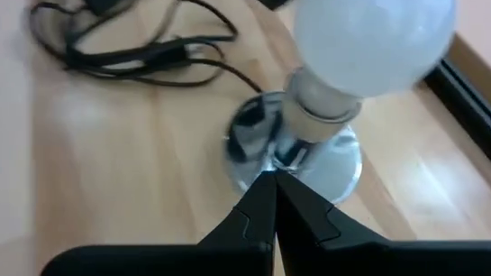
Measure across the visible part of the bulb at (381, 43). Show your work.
Real size: about 5.8 cm
Edge pixels: (296, 43), (449, 43)
Size in pixels = 449 - 296 = 153 px
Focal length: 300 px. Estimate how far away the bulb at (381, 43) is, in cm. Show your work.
Distance = focal length * real size / size in pixels = 300 * 5.8 / 153 = 11.4 cm
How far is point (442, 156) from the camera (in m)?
0.24
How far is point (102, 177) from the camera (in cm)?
19.4
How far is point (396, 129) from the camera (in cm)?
24.8
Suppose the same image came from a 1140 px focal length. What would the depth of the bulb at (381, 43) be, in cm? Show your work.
Distance = focal length * real size / size in pixels = 1140 * 5.8 / 153 = 43.2 cm
